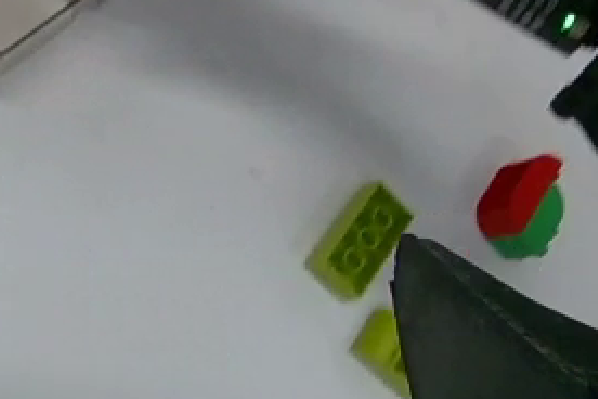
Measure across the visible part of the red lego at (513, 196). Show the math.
Real size ≈ 6.1 cm
Edges: (486, 237), (540, 156)
Size in pixels = √((540 − 486)² + (237 − 156)²) = 97 px
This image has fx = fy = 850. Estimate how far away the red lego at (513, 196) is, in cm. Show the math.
Depth = focal length × real size / size in pixels = 850 × 6.1 / 97 = 53.5 cm
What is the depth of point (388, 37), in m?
0.547
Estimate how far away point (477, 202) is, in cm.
54.7
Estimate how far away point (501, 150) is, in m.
0.565
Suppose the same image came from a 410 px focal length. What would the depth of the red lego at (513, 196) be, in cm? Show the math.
Depth = focal length × real size / size in pixels = 410 × 6.1 / 97 = 25.8 cm
